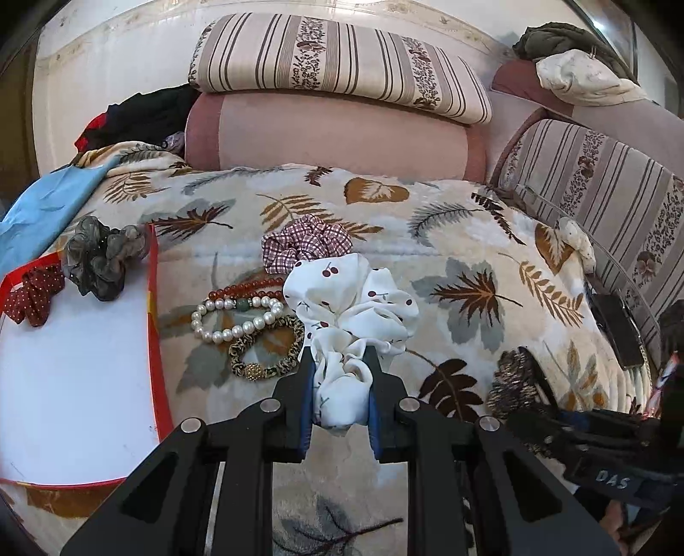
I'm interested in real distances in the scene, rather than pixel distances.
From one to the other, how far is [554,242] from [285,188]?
540mm

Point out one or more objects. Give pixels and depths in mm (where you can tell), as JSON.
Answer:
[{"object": "red tray", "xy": [154, 308]}, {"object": "pink bolster", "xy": [334, 133], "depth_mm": 518}, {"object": "blanket", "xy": [449, 240], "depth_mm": 368}, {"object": "white cherry-print scrunchie", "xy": [351, 295], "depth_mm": 130}]

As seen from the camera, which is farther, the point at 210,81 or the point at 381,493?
the point at 210,81

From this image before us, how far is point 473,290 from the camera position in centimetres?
29.2

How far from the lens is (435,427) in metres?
0.066

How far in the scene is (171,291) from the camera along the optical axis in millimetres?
215

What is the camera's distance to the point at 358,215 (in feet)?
1.220

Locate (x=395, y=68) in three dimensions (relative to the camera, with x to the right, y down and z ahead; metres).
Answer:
(0.126, -0.498, 0.438)

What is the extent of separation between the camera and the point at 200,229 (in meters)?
0.294

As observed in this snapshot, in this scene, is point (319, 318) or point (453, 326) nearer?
point (319, 318)

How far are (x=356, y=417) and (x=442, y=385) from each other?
130 mm

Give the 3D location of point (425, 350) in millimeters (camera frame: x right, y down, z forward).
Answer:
(74, 56, 216)

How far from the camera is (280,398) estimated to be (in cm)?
8.4

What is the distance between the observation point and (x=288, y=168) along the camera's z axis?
51.7cm

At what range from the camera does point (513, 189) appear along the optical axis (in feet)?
1.907

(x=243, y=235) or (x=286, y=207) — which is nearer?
(x=243, y=235)

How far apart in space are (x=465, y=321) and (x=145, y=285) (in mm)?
327

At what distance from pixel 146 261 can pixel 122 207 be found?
0.676ft
